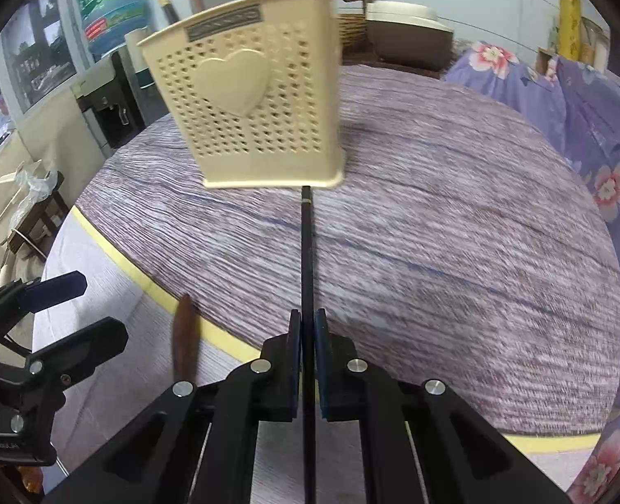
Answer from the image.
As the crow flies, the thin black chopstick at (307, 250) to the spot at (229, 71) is 13.0 centimeters.
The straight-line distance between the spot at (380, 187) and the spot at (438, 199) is 4.8 centimeters.
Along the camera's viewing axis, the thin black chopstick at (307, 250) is 15.9 centimeters out.
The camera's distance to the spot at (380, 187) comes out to 19.4 centimeters.
